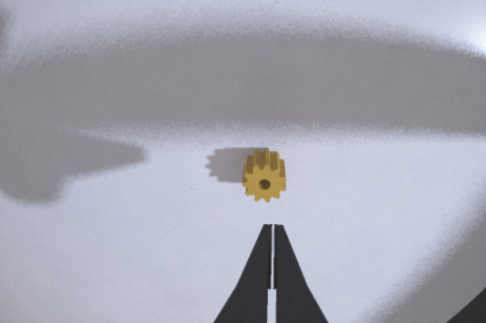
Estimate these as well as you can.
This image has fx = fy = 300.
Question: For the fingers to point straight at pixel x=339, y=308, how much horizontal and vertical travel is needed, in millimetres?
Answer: 64mm right, 165mm down

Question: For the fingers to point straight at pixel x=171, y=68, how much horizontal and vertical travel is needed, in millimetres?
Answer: 56mm left, 50mm up

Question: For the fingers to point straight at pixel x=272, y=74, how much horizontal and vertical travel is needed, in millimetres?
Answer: 2mm left, 45mm up

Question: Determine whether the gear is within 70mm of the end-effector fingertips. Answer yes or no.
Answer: Yes

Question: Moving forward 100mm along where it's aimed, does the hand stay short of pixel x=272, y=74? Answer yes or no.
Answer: No

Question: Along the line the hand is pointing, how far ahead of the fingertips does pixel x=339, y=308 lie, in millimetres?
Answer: 66mm

